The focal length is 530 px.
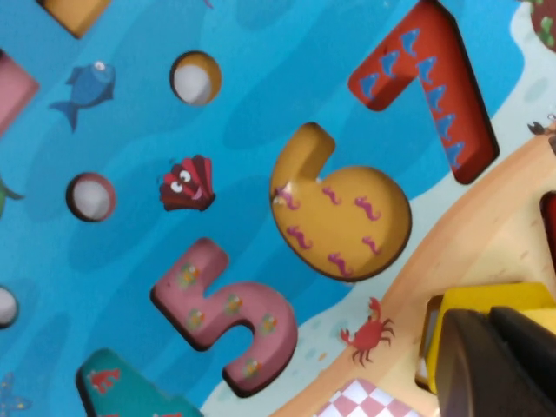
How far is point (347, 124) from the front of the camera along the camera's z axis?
0.124m

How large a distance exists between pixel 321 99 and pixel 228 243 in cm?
4.1

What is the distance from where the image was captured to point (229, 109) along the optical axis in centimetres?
12.4

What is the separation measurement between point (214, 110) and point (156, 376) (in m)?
0.070

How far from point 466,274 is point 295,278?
0.041m

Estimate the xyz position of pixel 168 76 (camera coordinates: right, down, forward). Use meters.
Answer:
(-0.026, -0.032, 0.123)

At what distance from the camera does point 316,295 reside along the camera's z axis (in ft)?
0.428

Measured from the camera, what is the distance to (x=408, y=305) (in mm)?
130

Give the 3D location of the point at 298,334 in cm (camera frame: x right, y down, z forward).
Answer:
(0.5, 3.0, 13.3)

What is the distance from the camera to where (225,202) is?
0.127 m

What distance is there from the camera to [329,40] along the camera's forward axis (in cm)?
12.0

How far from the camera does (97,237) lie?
13.1 centimetres

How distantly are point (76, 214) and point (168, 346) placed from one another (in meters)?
0.040

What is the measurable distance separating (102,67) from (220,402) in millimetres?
88

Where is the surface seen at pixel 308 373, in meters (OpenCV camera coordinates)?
(0.007, 0.040, 0.134)

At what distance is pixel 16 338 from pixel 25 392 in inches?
0.63

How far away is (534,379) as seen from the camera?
3.61 inches

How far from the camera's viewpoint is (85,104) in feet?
0.410
